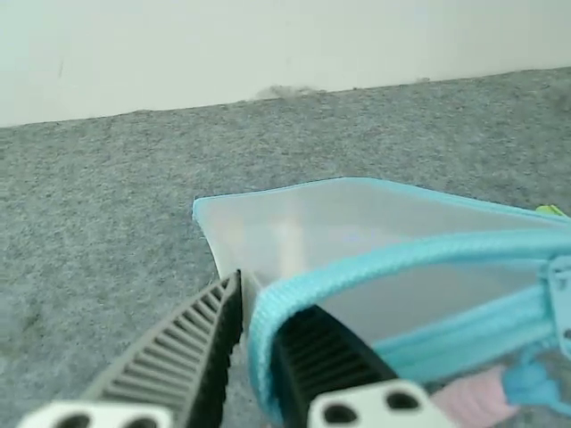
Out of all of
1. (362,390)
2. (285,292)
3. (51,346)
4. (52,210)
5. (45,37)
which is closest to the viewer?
(362,390)

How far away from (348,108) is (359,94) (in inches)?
1.26

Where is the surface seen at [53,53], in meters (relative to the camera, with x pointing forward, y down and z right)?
(0.401, -0.160, -0.229)

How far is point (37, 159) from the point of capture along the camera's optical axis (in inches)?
15.24

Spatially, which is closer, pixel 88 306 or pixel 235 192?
pixel 88 306

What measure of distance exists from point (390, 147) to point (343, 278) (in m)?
0.287

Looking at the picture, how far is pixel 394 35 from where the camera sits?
42.5 centimetres

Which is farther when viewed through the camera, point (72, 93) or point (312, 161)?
point (72, 93)

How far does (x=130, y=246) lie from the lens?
0.961 ft

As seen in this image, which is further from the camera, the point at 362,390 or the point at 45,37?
the point at 45,37

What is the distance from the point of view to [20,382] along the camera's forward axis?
0.219 m

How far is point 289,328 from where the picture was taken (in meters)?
0.103

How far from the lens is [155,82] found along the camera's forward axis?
1.407 feet

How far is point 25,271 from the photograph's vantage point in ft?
0.921

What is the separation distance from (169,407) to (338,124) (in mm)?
356

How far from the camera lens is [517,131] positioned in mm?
372

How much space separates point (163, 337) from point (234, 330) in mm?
25

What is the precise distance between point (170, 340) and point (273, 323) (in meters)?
0.025

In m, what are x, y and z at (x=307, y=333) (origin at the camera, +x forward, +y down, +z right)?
(0.101, 0.030, 0.006)

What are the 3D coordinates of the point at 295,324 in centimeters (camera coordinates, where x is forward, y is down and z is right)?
(10.5, 2.9, 0.3)

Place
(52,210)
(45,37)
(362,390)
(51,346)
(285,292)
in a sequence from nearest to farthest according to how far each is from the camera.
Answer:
1. (362,390)
2. (285,292)
3. (51,346)
4. (52,210)
5. (45,37)

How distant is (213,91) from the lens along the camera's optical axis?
1.444 ft

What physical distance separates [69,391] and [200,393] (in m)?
0.175
